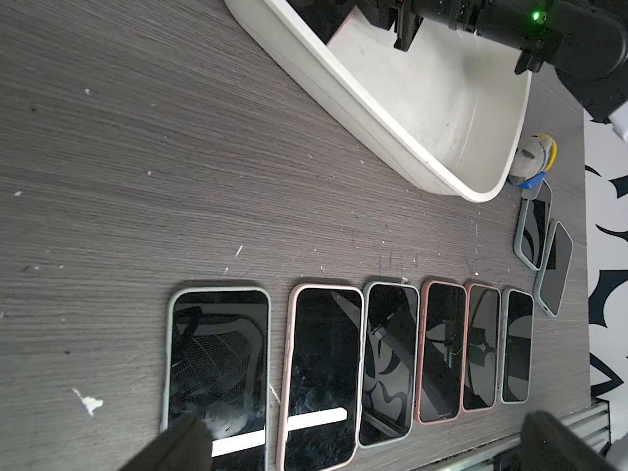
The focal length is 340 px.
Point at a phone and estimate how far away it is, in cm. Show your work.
Position in the image: (218, 320)
Edges: (163, 399), (267, 401)
Apparent span = √((267 - 163)² + (401 - 399)²) = 104 px
Actual span ≈ 7.5 cm
Depth = focal length × actual span / apparent span = 340 × 7.5 / 104 = 24.5 cm
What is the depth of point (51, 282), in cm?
20.4
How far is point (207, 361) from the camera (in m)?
0.251
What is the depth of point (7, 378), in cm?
19.1
